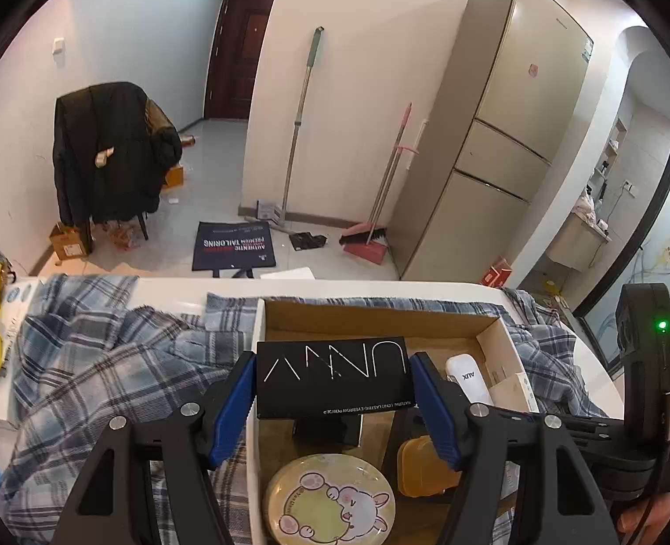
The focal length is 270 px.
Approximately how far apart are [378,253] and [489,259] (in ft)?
2.149

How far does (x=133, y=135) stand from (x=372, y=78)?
1152 mm

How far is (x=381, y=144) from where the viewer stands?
53.74 inches

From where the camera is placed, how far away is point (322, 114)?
48.70 inches

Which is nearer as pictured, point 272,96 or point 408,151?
point 272,96

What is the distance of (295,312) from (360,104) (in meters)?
1.367

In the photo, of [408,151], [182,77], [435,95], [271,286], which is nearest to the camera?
[271,286]

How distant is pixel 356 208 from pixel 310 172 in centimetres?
36.6

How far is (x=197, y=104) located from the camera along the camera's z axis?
9.496 feet

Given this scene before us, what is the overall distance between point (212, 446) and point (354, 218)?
1689 millimetres

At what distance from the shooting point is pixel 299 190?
1531mm

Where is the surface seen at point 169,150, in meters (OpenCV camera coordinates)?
(-0.719, -0.540, 0.931)

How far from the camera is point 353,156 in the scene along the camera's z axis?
1.413 m

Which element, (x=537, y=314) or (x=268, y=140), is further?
(x=268, y=140)

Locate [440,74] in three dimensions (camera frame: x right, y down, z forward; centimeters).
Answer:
(56.2, -107.3, 108.1)

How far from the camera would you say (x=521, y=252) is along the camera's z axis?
1424 millimetres

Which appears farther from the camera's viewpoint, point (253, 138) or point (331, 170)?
point (331, 170)

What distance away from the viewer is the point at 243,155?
237.8 cm

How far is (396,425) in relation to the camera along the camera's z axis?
6.61 inches

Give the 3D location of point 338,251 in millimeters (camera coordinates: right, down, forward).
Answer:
(18, -118, 1543)

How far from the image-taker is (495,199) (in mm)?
1093

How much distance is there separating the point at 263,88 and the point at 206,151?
157.2cm

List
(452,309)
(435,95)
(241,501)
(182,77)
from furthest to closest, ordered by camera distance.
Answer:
(182,77), (435,95), (452,309), (241,501)
